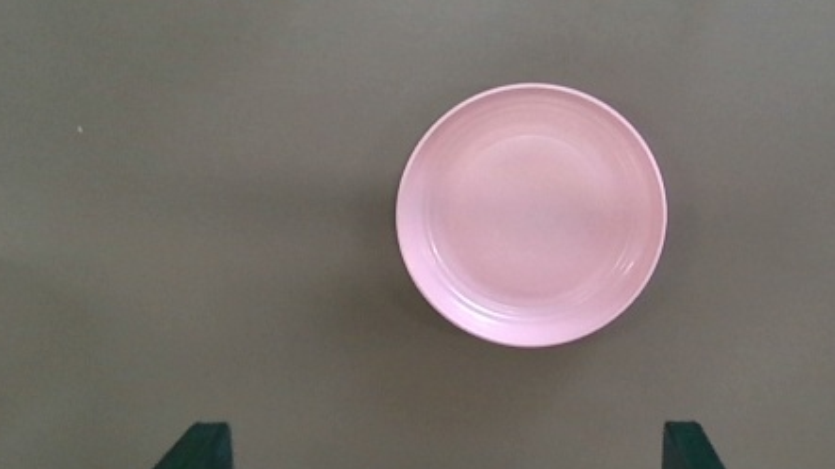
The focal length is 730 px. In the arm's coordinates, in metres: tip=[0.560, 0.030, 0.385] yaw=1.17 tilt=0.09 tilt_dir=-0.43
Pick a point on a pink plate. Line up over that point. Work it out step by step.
Pink plate: pixel (530, 193)
Spot straight below the gripper: (483, 151)
Offset right in the picture ≈ 0.035 m
Offset up in the picture ≈ -0.033 m
Picture right, in the arm's axes = (cos(yaw), sin(yaw)) = (cos(1.17), sin(1.17)) = (0.390, 0.921)
Picture up, in the arm's axes = (-sin(yaw), cos(yaw)) = (-0.921, 0.390)
Move = offset right · picture right + offset up · picture up = 0.035 · (0.390, 0.921) + (-0.033) · (-0.921, 0.390) = (0.044, 0.019) m
Target = tip + move = (0.560, 0.030) + (0.044, 0.019) = (0.604, 0.049) m
Length of the move = √(0.044² + 0.019²) = 0.048 m
Lined up before the move (within 0.02 m)? 0.048 ≥ 0.02, so no
